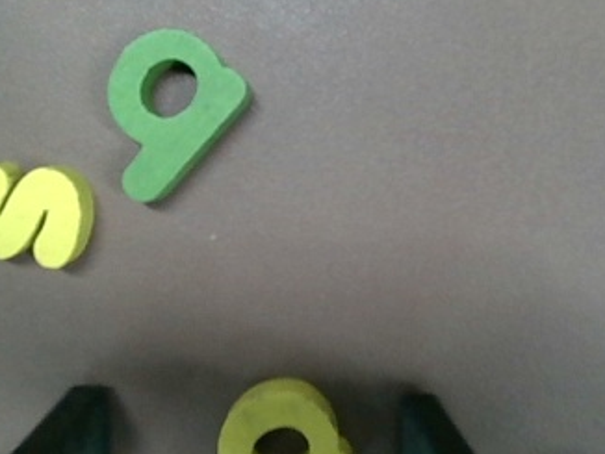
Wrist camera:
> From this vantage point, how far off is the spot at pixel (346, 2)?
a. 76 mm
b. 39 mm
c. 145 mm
c.
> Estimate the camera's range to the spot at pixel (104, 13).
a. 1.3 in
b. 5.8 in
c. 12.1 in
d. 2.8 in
b.
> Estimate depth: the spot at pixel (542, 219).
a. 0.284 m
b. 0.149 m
b.
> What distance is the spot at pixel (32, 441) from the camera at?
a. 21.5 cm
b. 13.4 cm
b.
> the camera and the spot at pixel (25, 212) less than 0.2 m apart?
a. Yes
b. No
a.
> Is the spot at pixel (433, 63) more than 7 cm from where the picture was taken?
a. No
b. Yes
b.
